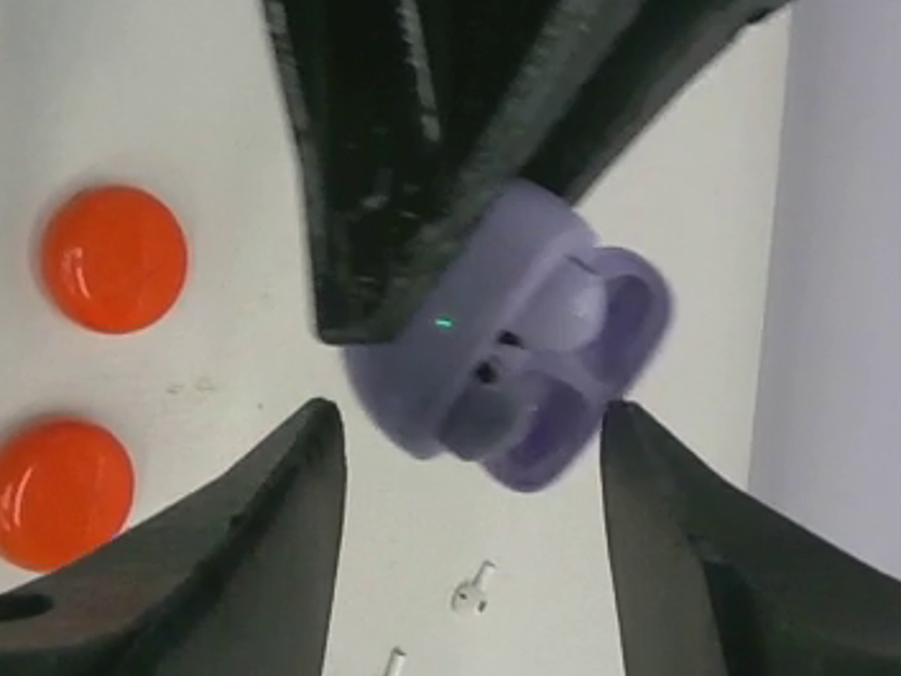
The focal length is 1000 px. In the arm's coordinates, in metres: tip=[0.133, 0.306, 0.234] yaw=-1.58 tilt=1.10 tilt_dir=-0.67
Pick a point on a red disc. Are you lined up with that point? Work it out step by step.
Red disc: pixel (57, 485)
Going straight down, the gripper lands at: (425, 403)
Gap right in the image ≈ 0.034 m (measured in the arm's xy plane; from this camera angle, the point appears left of the landing spot)
Gap up in the image ≈ -0.058 m
Image right, in the arm's axes = (cos(yaw), sin(yaw)) = (cos(-1.58), sin(-1.58)) = (-0.009, -1.000)
Image up, in the arm's axes = (-sin(yaw), cos(yaw)) = (1.000, -0.009)
Move = gap right × image right + gap up × image up = 0.034 × (-0.009, -1.000) + (-0.058) × (1.000, -0.009) = (-0.058, -0.033) m
New position = tip + move = (0.133, 0.306) + (-0.058, -0.033) = (0.075, 0.273) m
Length of the move = √((-0.058)² + (-0.033)²) = 0.067 m
Lined up (within 0.02 m)? 0.067 ≥ 0.02, so no
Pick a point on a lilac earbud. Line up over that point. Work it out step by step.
Lilac earbud: pixel (544, 320)
Going straight down, the gripper lands at: (425, 403)
Gap right in the image ≈ 0.012 m
Gap up in the image ≈ 0.013 m
Image right, in the arm's axes = (cos(yaw), sin(yaw)) = (cos(-1.58), sin(-1.58)) = (-0.009, -1.000)
Image up, in the arm's axes = (-sin(yaw), cos(yaw)) = (1.000, -0.009)
Move = gap right × image right + gap up × image up = 0.012 × (-0.009, -1.000) + 0.013 × (1.000, -0.009) = (0.013, -0.012) m
New position = tip + move = (0.133, 0.306) + (0.013, -0.012) = (0.146, 0.294) m
Length of the move = √(0.013² + (-0.012)²) = 0.018 m
Lined up before the move (within 0.02 m)? 0.018 < 0.02, so yes
